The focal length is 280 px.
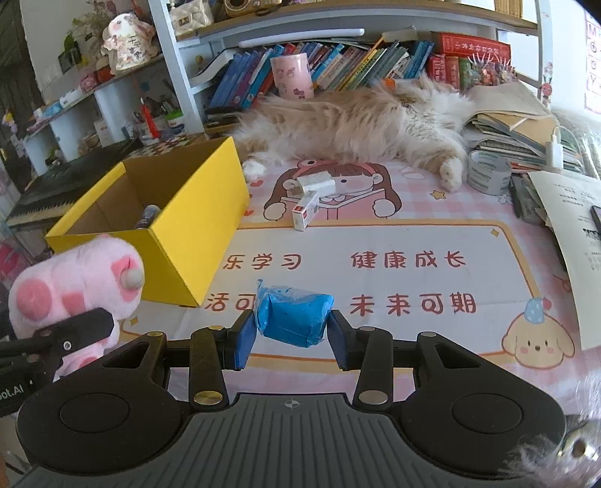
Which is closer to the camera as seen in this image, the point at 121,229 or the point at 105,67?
the point at 121,229

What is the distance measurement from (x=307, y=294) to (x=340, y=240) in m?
0.22

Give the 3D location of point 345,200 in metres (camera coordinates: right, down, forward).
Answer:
(0.083, -0.073, 0.412)

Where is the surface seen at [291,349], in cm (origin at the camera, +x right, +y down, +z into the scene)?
(0.1, 9.4, 25.3)

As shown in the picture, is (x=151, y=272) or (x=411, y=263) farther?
(x=411, y=263)

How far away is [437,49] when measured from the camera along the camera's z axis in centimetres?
51.4

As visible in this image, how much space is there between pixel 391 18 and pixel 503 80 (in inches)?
13.25

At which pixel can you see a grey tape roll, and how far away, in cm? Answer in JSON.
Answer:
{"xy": [488, 171], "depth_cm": 34.5}

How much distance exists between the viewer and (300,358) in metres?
0.24

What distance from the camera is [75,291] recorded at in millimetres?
119

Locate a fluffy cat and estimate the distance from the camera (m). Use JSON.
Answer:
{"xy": [357, 120], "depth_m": 0.449}

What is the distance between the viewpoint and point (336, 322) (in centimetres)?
11.3

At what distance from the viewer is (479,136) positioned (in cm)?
40.0

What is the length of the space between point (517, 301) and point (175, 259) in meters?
0.37

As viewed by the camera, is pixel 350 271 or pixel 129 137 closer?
pixel 350 271

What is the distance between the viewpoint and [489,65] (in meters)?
0.44

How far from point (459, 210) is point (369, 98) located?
27.1 centimetres

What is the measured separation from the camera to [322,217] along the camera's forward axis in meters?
0.39

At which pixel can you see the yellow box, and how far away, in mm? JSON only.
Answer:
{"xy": [195, 225], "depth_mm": 299}

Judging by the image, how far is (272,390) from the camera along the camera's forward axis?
8.90 inches

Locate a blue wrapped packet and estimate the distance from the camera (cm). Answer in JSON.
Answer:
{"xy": [295, 317], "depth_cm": 13.0}
